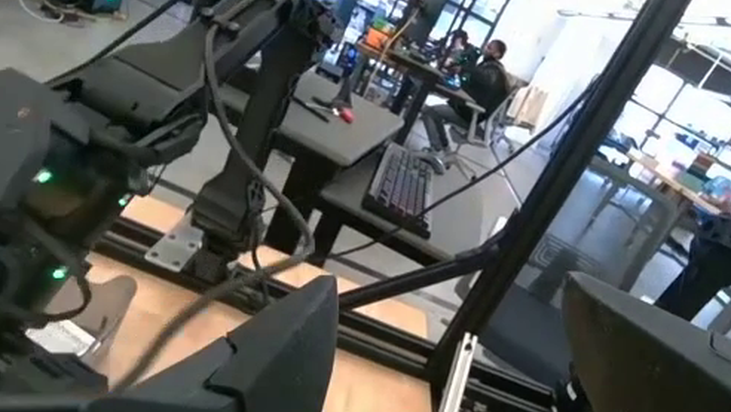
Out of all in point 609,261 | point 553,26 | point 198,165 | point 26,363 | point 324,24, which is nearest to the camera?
point 26,363

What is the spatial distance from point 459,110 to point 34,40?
2.977 meters

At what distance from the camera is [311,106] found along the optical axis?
46.06 inches

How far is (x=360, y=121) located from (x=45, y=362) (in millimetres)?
1021

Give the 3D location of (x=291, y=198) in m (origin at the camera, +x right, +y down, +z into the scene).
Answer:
(-0.152, -0.016, 1.023)

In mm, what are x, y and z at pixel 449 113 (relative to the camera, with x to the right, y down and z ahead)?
(646, -705, 3647)

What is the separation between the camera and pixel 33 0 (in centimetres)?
388.2

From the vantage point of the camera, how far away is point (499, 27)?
472.9 cm

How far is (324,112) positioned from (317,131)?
0.549 feet

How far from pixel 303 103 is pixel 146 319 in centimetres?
68.9

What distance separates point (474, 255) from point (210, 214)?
13.85 inches

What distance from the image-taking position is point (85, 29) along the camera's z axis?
401.5cm

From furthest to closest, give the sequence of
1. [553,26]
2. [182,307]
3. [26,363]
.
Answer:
[553,26]
[182,307]
[26,363]

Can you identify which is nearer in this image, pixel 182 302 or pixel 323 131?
pixel 182 302

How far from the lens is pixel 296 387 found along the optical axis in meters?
0.079

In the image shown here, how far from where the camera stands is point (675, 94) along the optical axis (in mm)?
4363

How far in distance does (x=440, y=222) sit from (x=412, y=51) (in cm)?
257.2

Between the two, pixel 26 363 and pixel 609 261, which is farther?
pixel 609 261

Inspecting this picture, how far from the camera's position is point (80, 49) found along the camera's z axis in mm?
3601

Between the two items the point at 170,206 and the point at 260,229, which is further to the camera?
the point at 170,206

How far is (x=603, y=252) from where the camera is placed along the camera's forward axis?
1.815 m

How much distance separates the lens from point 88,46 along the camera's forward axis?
3.700 metres

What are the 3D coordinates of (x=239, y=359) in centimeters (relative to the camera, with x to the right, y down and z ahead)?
(-1.7, 2.1, 6.8)
